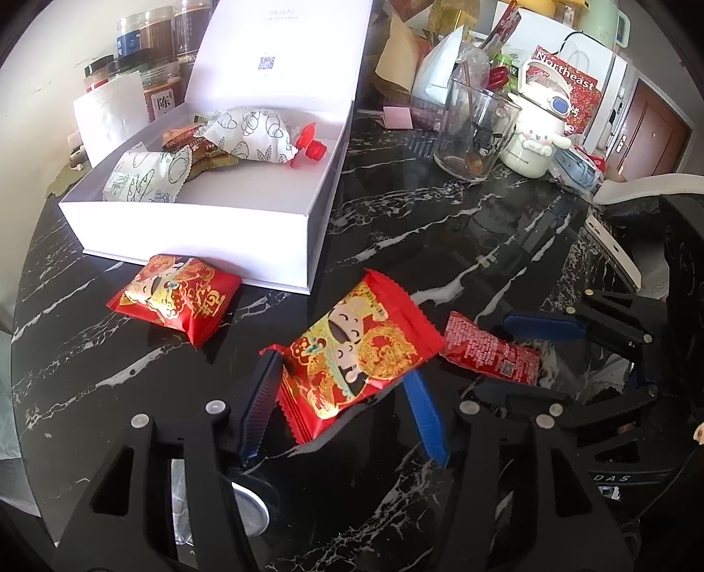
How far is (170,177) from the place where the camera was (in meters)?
0.163

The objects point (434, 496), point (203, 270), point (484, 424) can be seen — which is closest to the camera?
point (484, 424)

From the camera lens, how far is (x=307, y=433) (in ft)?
0.369

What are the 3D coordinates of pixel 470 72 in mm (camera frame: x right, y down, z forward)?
(183, -302, 269)

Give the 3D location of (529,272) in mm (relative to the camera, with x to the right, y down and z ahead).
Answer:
(167, -9, 201)

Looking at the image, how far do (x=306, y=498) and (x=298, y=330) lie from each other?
0.304 ft

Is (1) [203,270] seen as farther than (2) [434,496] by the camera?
Yes

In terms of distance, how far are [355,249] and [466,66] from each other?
278mm

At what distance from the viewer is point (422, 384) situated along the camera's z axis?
0.093 meters

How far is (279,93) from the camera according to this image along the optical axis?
25.2 cm

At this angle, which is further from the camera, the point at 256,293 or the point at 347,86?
the point at 347,86

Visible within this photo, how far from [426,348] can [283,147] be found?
21.8cm

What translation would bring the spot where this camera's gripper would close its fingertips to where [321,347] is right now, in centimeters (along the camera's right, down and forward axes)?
(-0.9, -0.6, -1.2)

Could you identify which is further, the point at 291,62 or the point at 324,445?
the point at 291,62

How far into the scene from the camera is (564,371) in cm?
14.4

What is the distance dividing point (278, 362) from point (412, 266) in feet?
0.392

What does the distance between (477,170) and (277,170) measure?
0.726 feet

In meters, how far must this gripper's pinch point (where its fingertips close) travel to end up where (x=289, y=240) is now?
0.062

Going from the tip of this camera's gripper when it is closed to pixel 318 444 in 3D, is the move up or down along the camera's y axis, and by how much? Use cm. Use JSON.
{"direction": "down", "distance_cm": 4.4}

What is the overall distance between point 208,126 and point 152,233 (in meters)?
0.128

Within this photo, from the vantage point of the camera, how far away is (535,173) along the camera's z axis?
0.313 meters

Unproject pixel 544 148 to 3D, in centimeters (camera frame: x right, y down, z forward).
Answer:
(27.5, -18.4, 26.0)

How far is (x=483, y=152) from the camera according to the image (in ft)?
0.790

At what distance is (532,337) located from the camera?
147 millimetres

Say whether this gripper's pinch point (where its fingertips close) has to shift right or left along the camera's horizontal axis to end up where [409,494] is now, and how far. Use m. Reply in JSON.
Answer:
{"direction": "right", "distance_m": 0.033}

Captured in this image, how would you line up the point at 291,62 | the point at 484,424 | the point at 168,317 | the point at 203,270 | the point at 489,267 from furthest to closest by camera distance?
the point at 291,62, the point at 489,267, the point at 203,270, the point at 168,317, the point at 484,424

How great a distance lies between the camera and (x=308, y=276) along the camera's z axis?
158mm
